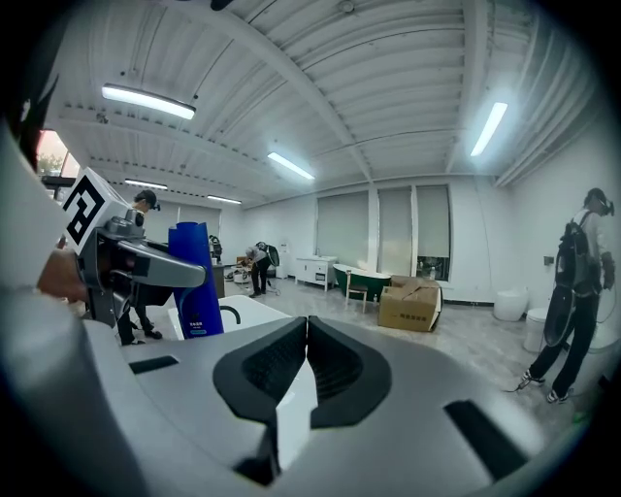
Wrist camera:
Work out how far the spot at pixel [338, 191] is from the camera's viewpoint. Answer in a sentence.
The camera sees the spot at pixel [338, 191] at a depth of 402 cm.

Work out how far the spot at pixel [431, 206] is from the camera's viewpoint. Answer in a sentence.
The camera sees the spot at pixel [431, 206] at a depth of 275 cm.

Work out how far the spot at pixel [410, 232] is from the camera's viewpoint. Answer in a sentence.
The camera sees the spot at pixel [410, 232] at a depth of 306 cm.

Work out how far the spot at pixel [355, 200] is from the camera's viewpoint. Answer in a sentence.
The camera sees the spot at pixel [355, 200] at a depth of 381 cm.

